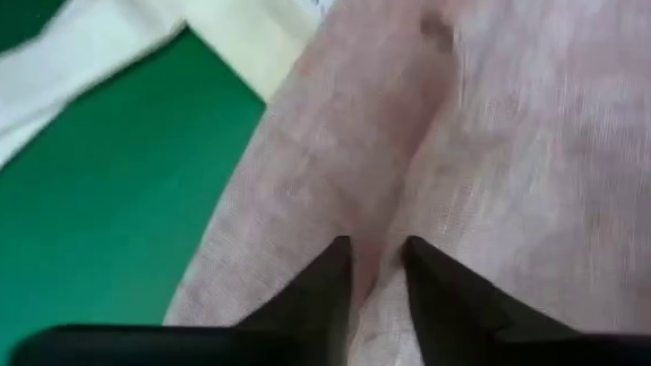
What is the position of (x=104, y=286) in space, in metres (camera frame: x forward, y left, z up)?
(0.131, 0.079, -0.037)

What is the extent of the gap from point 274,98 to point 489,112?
0.077 m

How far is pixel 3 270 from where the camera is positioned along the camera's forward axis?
0.432 feet

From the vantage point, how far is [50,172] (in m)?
0.136

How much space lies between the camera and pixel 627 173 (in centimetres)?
12.1

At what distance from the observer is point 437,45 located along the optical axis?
132mm

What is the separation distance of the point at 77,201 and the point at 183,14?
0.080 metres

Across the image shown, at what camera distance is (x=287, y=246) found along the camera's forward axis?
4.83 inches

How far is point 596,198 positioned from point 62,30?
201 millimetres

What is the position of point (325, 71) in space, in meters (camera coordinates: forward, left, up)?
(0.133, 0.000, 0.040)

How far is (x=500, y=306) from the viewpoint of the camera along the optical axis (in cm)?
6.3

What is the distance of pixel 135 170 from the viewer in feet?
0.446

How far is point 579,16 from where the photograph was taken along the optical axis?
13.2 cm

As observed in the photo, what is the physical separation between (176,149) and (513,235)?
0.405 feet

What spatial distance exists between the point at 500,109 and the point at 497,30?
3.0 cm

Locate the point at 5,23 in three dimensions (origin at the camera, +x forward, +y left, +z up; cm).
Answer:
(13.9, 11.9, 5.9)

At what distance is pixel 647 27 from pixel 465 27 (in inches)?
2.60

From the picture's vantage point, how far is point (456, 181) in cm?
12.4
